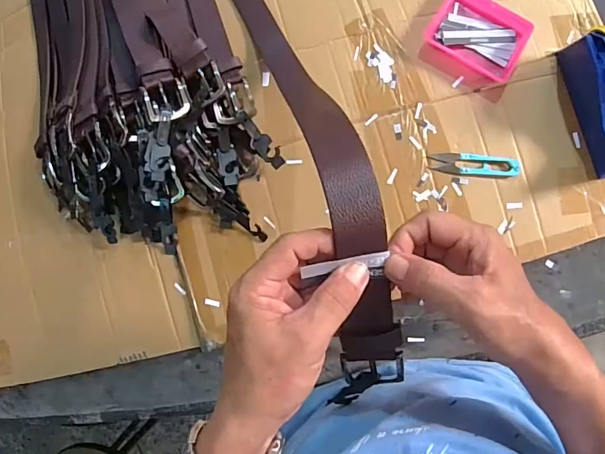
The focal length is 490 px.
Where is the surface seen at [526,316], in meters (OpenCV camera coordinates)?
(0.134, 0.053, 0.264)

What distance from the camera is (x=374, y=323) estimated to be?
12.35 inches

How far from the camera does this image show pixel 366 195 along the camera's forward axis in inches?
11.65

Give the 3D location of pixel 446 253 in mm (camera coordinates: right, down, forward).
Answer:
(95, 17, 310)

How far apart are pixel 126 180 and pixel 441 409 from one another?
15.58 inches

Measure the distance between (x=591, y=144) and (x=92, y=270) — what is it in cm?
63.3

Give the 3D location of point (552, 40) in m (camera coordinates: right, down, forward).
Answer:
(0.297, -0.227, 0.496)

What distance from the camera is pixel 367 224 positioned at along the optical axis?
0.959 ft

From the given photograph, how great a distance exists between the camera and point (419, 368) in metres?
0.48

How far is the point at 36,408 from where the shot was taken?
59.4 centimetres

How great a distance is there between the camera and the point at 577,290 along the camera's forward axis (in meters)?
0.49

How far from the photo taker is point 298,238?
11.56 inches

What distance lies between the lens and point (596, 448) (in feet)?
0.90

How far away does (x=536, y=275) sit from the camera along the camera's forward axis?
19.81 inches

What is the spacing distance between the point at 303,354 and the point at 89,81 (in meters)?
0.44
